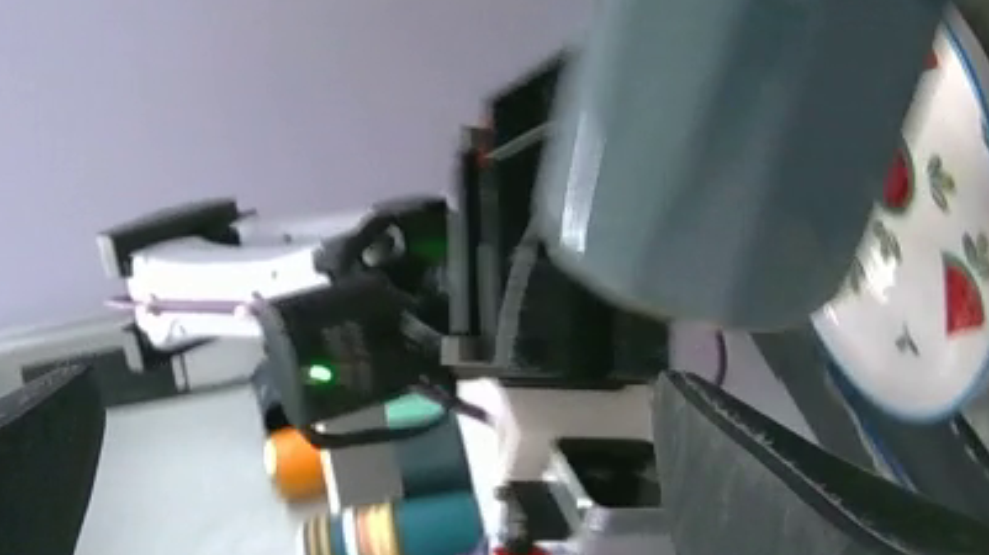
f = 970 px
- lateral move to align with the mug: Right: 0.076m
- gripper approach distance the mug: 0.078m
